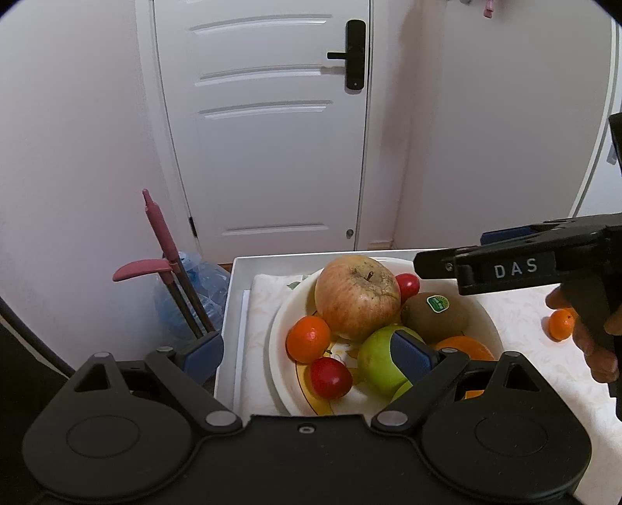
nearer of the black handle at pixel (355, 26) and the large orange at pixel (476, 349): the large orange
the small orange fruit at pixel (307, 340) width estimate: 3.9 cm
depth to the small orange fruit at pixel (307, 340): 21.3 cm
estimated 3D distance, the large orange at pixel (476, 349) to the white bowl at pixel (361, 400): 9.8 cm
